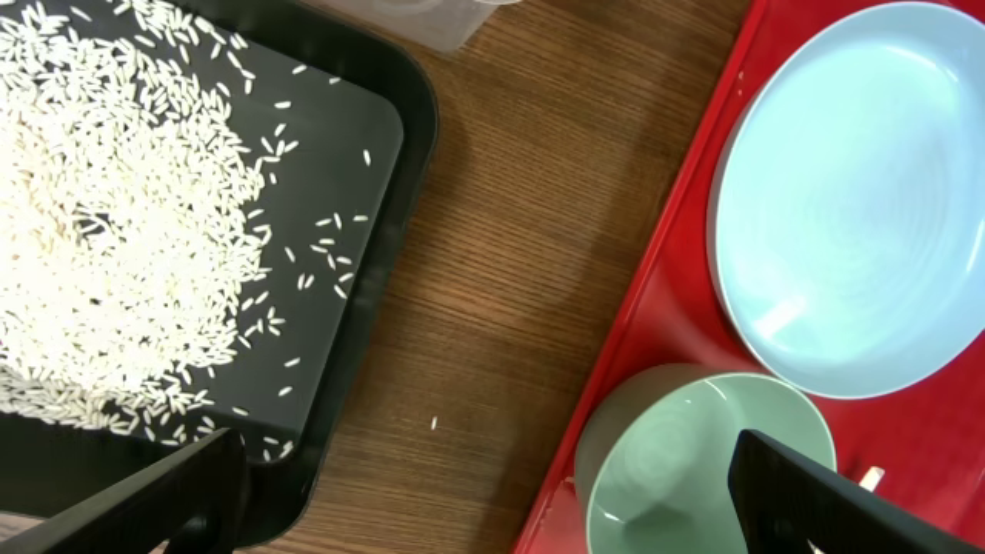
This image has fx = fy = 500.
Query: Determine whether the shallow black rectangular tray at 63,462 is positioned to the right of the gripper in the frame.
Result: no
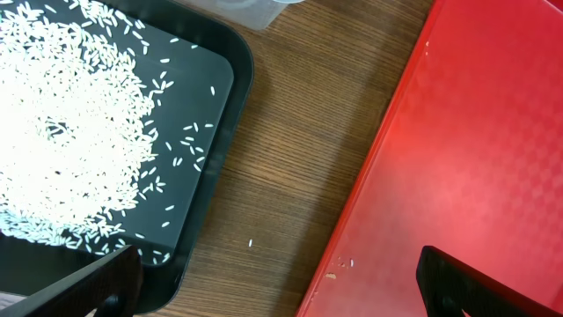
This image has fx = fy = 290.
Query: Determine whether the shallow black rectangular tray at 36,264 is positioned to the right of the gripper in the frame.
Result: no
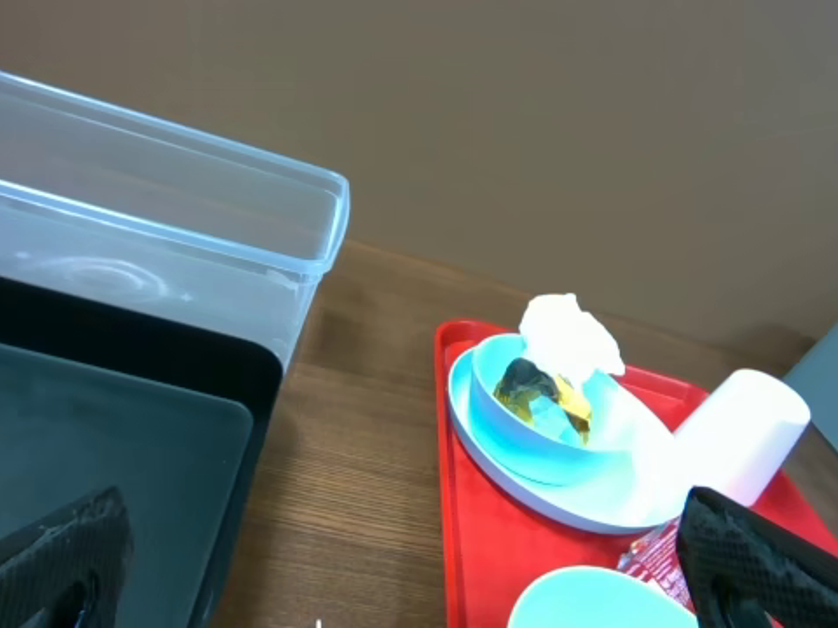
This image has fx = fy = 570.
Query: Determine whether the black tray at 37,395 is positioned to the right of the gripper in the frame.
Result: no
